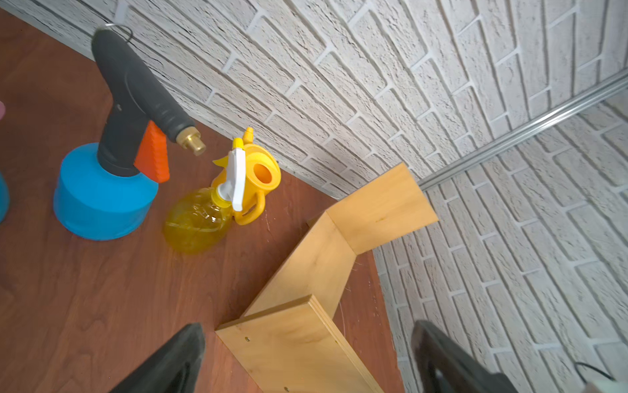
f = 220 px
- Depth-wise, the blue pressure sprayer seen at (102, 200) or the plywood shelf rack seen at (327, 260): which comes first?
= blue pressure sprayer
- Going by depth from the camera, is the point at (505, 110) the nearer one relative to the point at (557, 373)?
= No.
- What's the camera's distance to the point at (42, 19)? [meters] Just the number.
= 0.389
